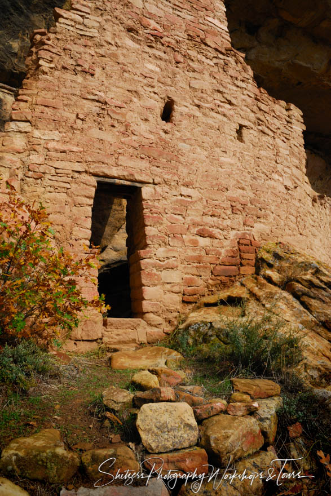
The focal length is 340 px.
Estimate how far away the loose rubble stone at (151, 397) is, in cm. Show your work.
Edge pixels: (133, 400), (175, 393)
Actual size: about 26.6 cm
Size in the image = sqrt((175 - 133)^2 + (400 - 393)^2) = 43 px
Distance from the camera = focal length * actual size / size in the image = 340 * 26.6 / 43 = 210.3 cm
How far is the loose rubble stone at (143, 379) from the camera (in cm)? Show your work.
Edge pixels: (130, 380), (158, 380)
Actual size: about 19.9 cm
Size in the image = 158 - 130 = 28 px
Distance from the camera = focal length * actual size / size in the image = 340 * 19.9 / 28 = 241.6 cm
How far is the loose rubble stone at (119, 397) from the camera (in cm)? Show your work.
Edge pixels: (102, 399), (132, 399)
Actual size: about 19.5 cm
Size in the image = 132 - 102 = 30 px
Distance from the camera = focal length * actual size / size in the image = 340 * 19.5 / 30 = 221.0 cm
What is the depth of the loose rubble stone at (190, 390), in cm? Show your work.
Edge pixels: (175, 388), (205, 392)
Actual size: about 21.0 cm
Size in the image = sqrt((205 - 175)^2 + (392 - 388)^2) = 30 px
Distance from the camera = focal length * actual size / size in the image = 340 * 21.0 / 30 = 238.0 cm
